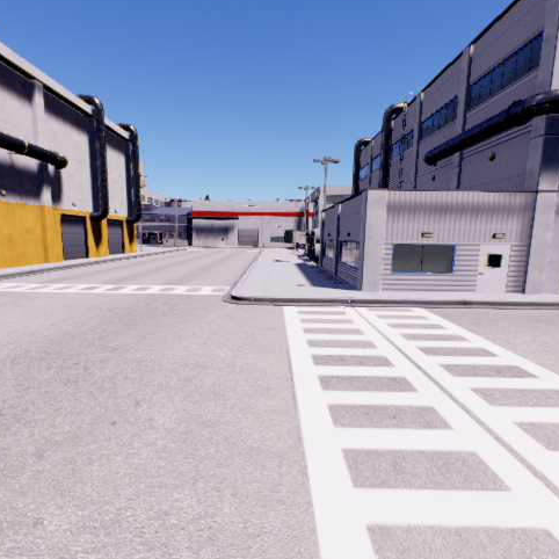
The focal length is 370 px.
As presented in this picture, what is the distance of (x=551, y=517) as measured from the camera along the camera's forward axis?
3965mm

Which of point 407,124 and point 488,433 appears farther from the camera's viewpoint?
point 407,124

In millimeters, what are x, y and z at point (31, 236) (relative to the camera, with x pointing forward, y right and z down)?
(30418, -20652, -3556)

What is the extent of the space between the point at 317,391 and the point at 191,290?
13.8 meters

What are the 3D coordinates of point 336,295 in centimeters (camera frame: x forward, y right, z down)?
(1735, 265, 77)

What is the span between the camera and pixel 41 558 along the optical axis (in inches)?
126

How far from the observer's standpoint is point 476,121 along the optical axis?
2430cm

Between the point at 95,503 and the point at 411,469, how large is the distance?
3822 mm

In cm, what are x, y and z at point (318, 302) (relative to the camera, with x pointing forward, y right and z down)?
(1629, 168, 103)

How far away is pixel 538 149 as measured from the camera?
59.8ft

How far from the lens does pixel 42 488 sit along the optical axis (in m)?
4.11

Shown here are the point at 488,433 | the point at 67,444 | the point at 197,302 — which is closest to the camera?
the point at 67,444

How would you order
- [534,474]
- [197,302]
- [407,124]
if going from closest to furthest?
[534,474] < [197,302] < [407,124]

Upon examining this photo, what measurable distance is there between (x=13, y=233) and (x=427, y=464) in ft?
108

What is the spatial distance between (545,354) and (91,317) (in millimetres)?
14019

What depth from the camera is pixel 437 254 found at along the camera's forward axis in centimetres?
1880

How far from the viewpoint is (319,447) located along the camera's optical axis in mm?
5175

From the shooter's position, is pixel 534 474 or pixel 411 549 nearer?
pixel 411 549

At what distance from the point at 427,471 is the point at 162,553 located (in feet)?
10.8

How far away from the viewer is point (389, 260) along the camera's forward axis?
1867 centimetres

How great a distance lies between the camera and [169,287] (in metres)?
20.9

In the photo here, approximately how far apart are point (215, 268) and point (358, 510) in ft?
98.7
